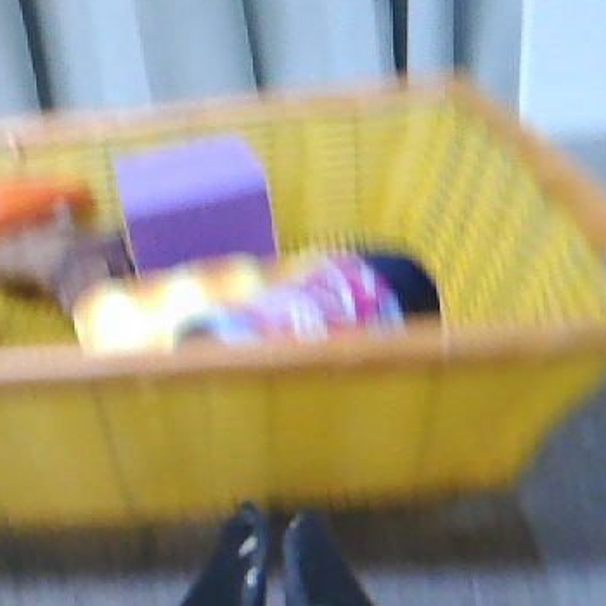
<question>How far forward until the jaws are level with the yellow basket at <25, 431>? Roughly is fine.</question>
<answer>10 centimetres</answer>
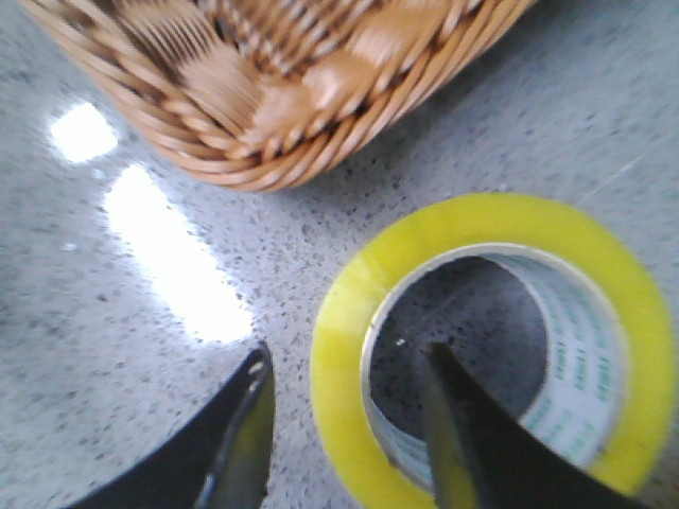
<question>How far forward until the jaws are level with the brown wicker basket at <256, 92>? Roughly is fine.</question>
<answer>8 centimetres</answer>
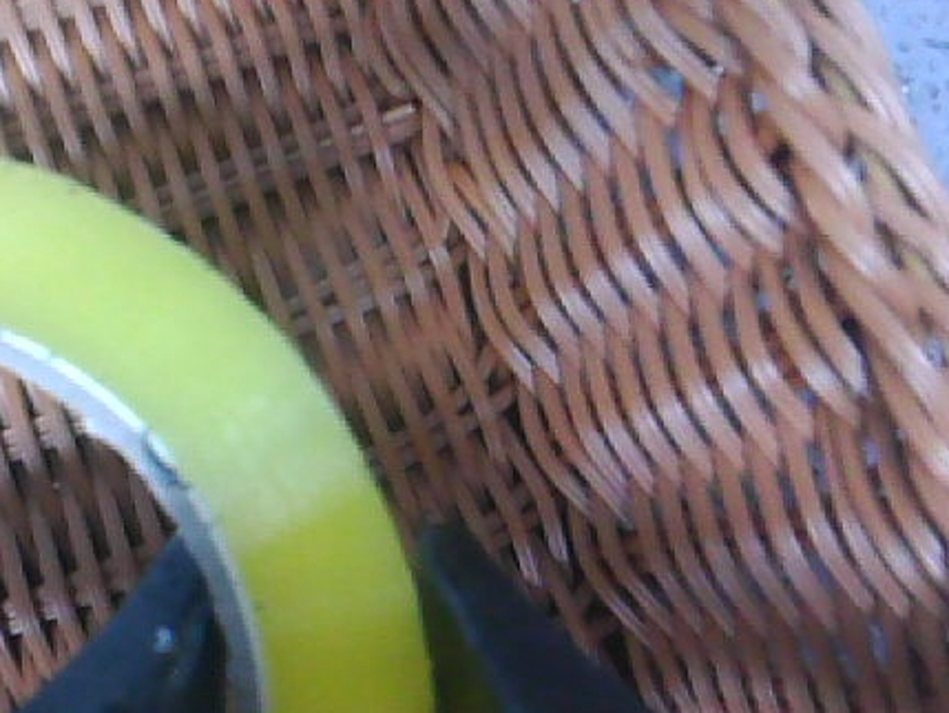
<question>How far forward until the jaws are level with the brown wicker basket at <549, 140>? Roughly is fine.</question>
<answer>5 centimetres</answer>
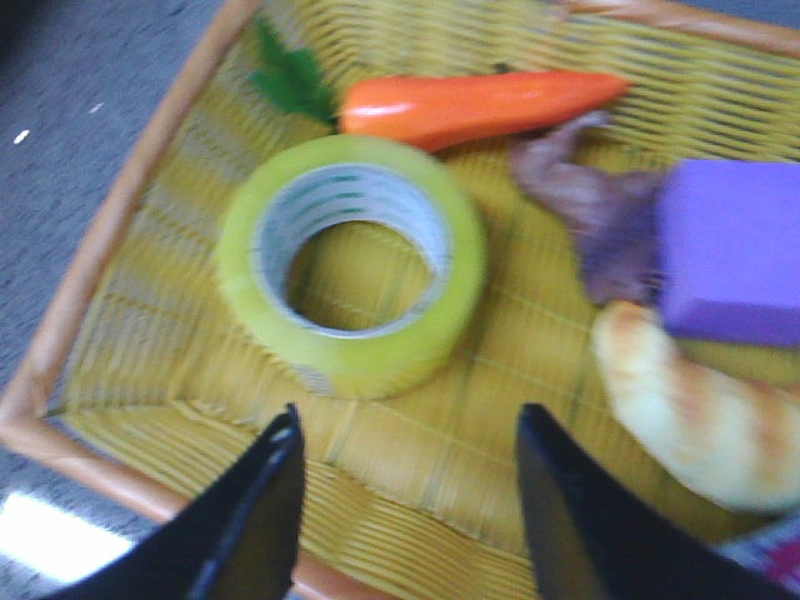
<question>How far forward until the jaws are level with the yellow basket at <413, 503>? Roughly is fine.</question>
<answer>11 centimetres</answer>
